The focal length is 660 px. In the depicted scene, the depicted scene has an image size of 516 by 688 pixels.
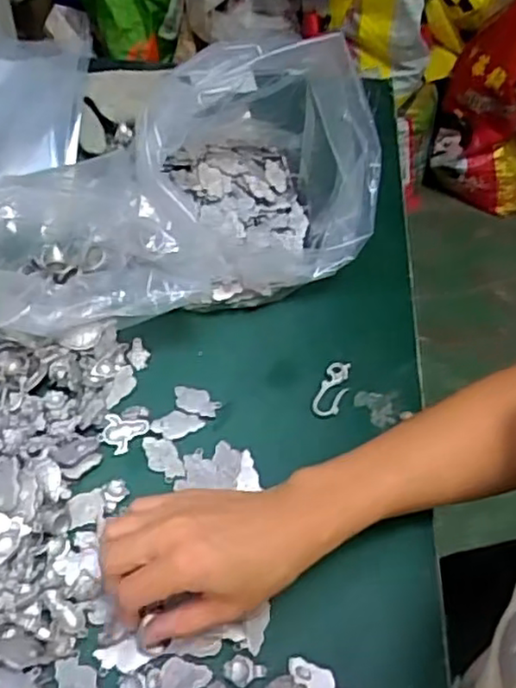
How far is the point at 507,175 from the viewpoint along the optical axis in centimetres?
175.6

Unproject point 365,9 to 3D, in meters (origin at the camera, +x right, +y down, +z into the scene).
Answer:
(0.242, -0.755, 1.479)

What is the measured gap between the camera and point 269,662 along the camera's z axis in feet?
1.31

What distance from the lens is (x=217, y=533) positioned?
1.206ft

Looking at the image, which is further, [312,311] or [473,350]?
[473,350]

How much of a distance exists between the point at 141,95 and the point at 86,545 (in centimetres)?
48.5

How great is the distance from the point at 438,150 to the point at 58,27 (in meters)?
1.02

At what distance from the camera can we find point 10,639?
0.39 metres

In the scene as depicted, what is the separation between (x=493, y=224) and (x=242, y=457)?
148.3cm

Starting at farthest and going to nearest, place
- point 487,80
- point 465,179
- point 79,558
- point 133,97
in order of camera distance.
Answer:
point 465,179
point 487,80
point 133,97
point 79,558

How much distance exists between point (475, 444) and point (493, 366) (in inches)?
41.38

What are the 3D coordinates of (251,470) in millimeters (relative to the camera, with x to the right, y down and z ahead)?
(-5, 89, 472)

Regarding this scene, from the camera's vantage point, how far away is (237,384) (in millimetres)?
520

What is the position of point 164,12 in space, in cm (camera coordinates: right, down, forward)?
(-22.5, -79.6, 156.2)

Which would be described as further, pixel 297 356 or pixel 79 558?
pixel 297 356

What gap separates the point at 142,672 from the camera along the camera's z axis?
39.0 centimetres

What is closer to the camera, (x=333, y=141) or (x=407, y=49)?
(x=333, y=141)

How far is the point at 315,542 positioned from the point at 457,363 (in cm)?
108.8

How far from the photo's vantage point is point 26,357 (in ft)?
1.67

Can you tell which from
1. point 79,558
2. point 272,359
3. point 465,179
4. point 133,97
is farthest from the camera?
point 465,179

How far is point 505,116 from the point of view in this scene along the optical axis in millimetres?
1633

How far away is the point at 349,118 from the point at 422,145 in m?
1.28

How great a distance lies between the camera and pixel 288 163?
653 mm
